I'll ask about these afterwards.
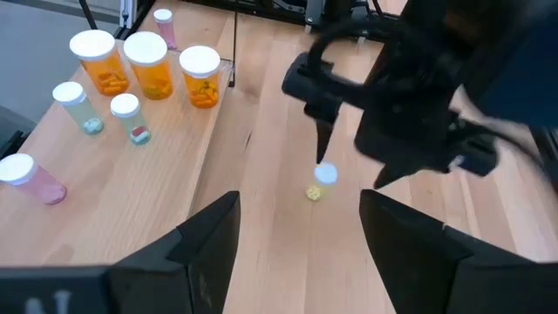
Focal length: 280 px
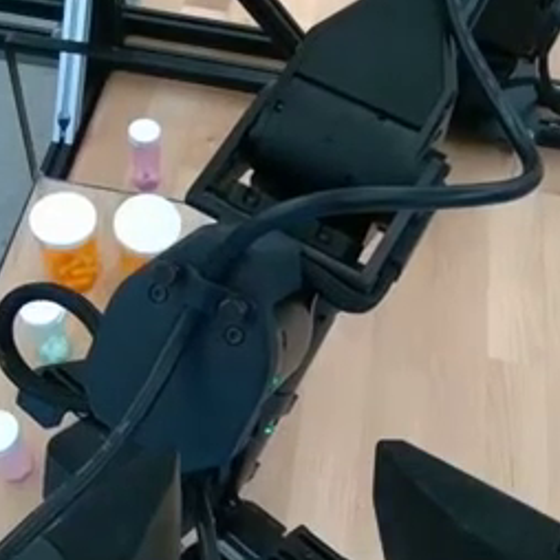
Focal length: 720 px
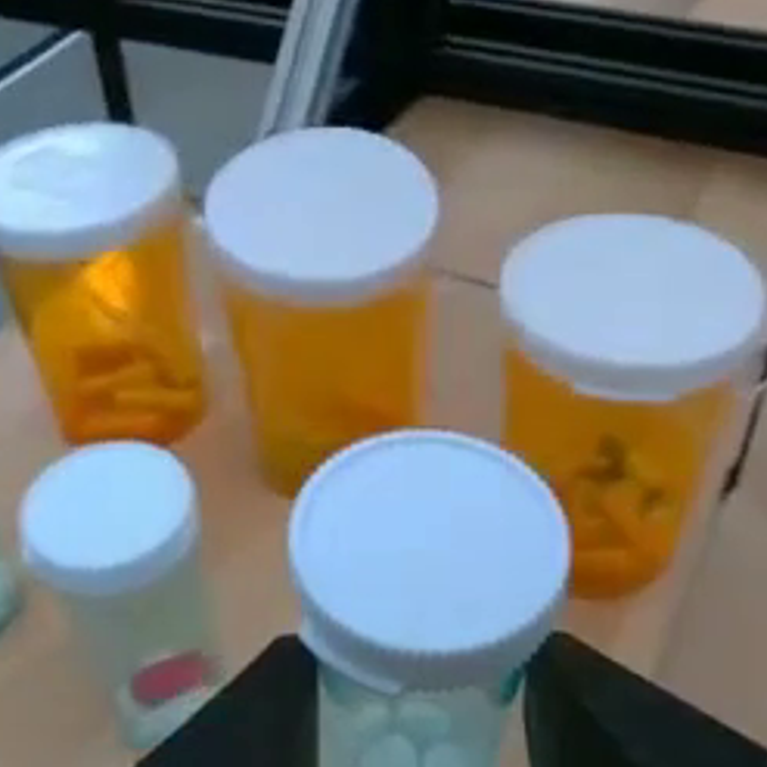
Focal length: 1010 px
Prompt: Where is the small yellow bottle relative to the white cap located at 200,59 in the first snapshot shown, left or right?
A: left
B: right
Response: B

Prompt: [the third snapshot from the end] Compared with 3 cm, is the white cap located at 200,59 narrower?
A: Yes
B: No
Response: B

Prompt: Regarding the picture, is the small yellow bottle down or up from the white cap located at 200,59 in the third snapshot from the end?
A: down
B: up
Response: A

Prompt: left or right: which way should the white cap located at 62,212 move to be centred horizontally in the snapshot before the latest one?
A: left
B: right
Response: B

